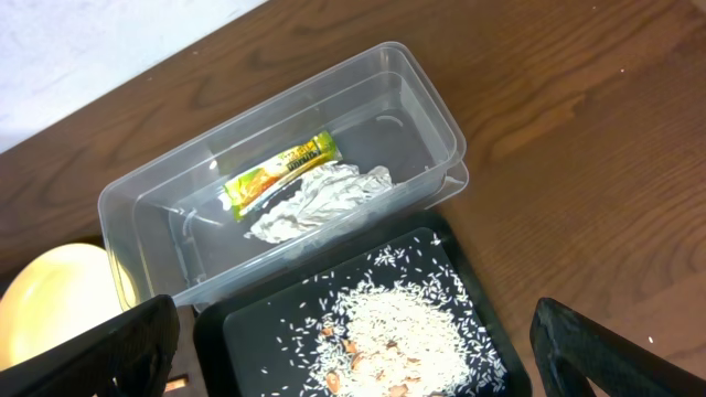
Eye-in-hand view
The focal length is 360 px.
Give the sideways, vertical and forward/back distances from the fingertips to the black tray seen at 238,329. Answer in m.
Go 0.118 meters left, 0.212 meters down and 0.211 meters forward.
